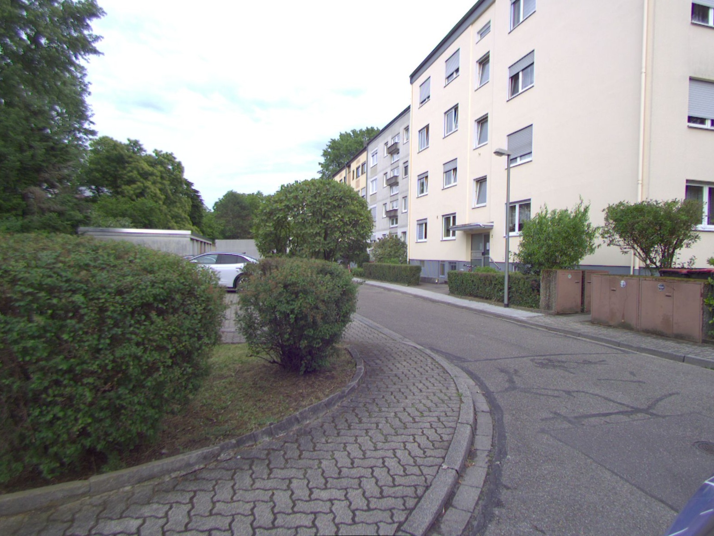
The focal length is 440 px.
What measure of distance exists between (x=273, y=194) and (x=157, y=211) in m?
45.0

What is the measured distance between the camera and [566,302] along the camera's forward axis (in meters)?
11.3

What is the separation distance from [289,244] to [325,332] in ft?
6.75

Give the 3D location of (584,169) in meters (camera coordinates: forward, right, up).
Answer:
(14.26, 7.41, 3.07)

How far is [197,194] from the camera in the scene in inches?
2423

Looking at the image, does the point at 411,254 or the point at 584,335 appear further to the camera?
the point at 411,254

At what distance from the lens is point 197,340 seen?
7755 millimetres

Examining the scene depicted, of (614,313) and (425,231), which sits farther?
(425,231)

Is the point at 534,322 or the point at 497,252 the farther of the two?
the point at 497,252

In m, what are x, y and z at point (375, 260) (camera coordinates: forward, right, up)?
(30.51, 1.32, 0.53)

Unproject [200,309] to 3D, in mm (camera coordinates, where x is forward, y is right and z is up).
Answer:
(3085, -1083, -273)

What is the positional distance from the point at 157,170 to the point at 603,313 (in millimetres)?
49693

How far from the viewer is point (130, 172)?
46.4 m

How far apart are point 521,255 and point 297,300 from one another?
1007cm

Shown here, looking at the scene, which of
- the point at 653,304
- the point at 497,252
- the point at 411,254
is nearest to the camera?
the point at 653,304

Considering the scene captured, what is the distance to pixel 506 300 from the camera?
43.2ft

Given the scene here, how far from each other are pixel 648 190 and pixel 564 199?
3261mm

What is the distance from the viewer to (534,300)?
12.2 metres

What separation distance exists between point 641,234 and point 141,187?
4708 centimetres

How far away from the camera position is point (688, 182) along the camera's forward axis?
489 inches

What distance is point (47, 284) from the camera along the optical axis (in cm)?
242

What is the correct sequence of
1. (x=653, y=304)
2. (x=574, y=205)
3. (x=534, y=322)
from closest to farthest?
(x=653, y=304) < (x=534, y=322) < (x=574, y=205)

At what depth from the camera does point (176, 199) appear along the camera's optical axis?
53.6 meters
